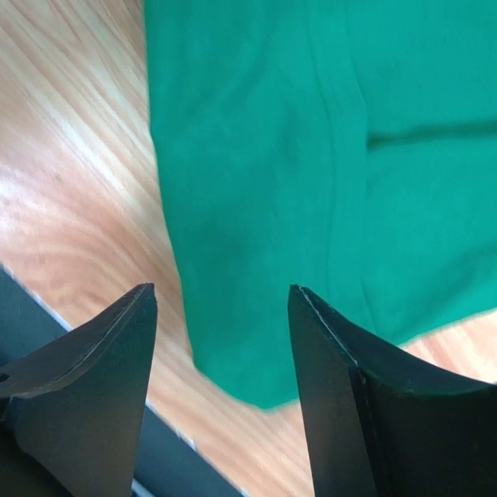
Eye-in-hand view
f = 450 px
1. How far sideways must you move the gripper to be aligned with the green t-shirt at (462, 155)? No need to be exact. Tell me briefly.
Measured left/right from the fingertips, the green t-shirt at (462, 155) sits 12 cm right.
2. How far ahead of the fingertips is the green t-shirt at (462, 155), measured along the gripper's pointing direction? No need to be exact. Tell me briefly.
To be level with the green t-shirt at (462, 155), the gripper must still advance 10 cm.
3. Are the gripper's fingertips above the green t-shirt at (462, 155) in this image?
No.
